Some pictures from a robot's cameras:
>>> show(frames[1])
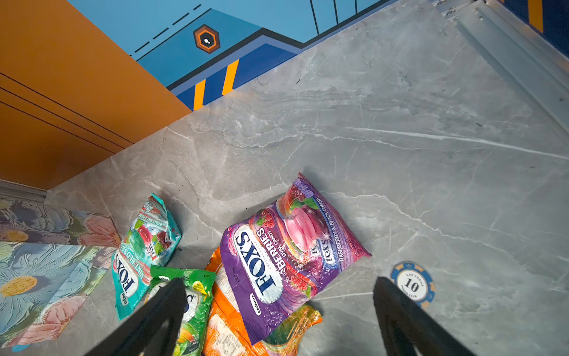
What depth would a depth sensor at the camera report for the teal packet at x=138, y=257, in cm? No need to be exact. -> I'd say 35 cm.
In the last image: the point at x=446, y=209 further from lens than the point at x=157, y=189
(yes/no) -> no
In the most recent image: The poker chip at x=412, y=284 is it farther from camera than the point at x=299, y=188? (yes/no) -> no
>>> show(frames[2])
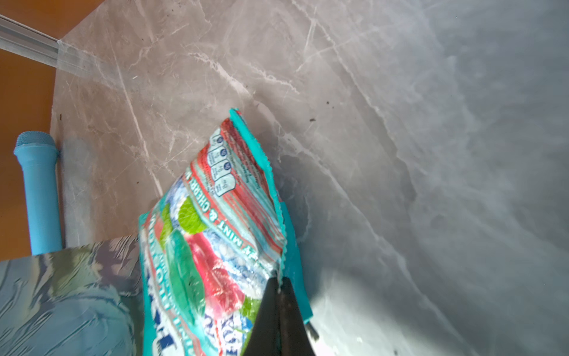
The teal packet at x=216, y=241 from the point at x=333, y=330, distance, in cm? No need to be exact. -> Roughly 8 cm in a straight line.
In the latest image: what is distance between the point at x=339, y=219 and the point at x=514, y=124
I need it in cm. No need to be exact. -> Just about 8 cm.
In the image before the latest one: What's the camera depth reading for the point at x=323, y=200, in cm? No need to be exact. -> It's 27 cm away.
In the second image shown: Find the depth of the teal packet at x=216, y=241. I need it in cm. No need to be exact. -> The teal packet at x=216, y=241 sits about 10 cm away.
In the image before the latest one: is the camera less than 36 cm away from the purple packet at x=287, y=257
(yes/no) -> yes
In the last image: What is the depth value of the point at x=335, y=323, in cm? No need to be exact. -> About 11 cm.
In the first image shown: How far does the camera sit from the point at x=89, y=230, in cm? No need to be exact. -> 39 cm, roughly.
